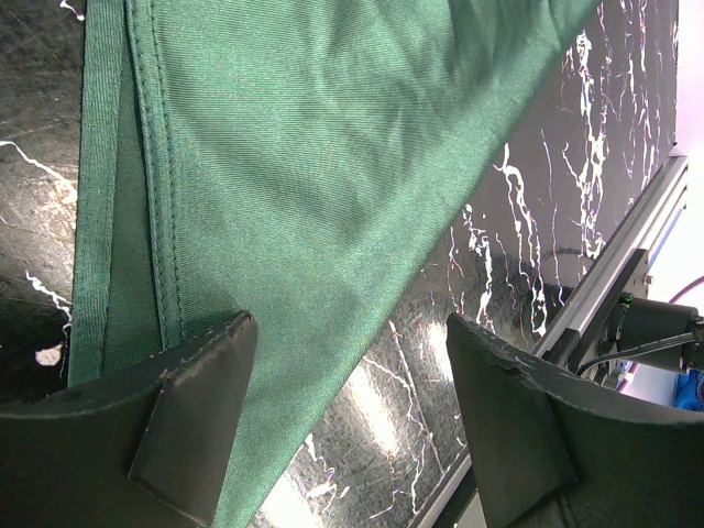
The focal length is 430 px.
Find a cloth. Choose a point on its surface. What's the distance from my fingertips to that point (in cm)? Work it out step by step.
Where the fingertips would meet: at (348, 323), depth ~ 14.9 cm
Cloth: at (284, 151), depth ~ 15.3 cm
Forward = object depth - fingertip depth = 15.3 - 14.9 = 0.4 cm
Right of the fingertips ~ -2.3 cm
Down from the fingertips ~ -6.1 cm
Total distance = sqrt(forward**2 + right**2 + down**2) = sqrt(0.4**2 + (-2.3)**2 + (-6.1)**2) = 6.5 cm
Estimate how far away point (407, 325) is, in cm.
21.5
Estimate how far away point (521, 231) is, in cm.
28.4
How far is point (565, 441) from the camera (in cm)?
7.0
